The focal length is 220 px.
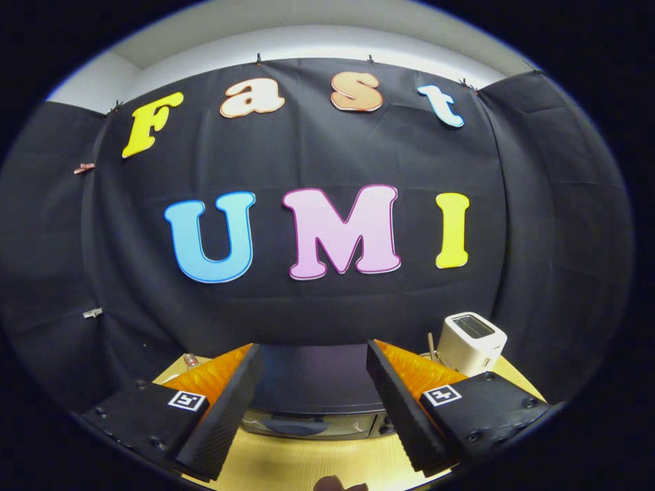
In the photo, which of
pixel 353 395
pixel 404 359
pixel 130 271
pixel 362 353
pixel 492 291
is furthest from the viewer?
pixel 492 291

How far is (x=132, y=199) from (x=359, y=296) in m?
0.963

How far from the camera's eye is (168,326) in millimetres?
649

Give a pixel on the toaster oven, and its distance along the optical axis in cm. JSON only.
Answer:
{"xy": [315, 399], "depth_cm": 28.2}

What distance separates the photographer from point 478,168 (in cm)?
72.1

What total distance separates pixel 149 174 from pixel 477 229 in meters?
1.294

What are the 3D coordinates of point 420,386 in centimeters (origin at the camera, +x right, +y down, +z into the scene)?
(4.5, 7.4, 7.8)

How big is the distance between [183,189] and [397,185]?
2.384 feet

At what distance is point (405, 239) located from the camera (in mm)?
708

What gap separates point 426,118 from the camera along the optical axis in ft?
2.259

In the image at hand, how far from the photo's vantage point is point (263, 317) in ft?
2.232

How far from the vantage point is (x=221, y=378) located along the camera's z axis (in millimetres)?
87

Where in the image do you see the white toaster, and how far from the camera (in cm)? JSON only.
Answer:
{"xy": [472, 343], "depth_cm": 41.7}

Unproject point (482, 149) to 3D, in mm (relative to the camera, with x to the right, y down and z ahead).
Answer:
(689, -490, 716)

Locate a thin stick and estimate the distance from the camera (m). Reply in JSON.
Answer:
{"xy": [430, 346], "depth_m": 0.518}

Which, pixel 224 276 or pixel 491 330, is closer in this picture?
pixel 491 330

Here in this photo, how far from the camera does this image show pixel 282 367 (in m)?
0.382

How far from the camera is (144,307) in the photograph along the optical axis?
2.071ft

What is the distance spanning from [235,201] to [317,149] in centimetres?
32.5
